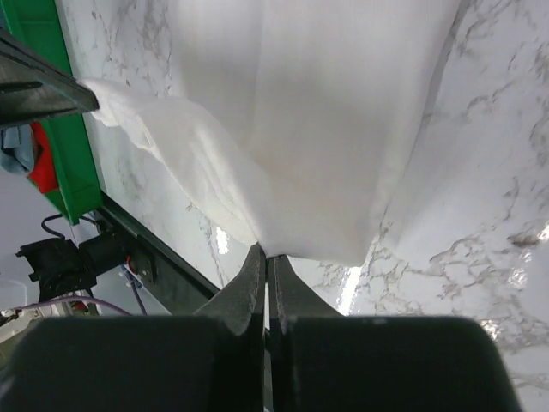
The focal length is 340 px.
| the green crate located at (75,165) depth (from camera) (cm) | 53.0 |
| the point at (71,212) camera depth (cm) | 55.2 |
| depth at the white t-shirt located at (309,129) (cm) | 23.8 |
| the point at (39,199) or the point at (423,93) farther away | point at (39,199) |
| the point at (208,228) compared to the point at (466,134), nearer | point at (466,134) |
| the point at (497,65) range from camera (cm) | 15.3 |
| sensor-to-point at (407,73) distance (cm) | 18.0 |
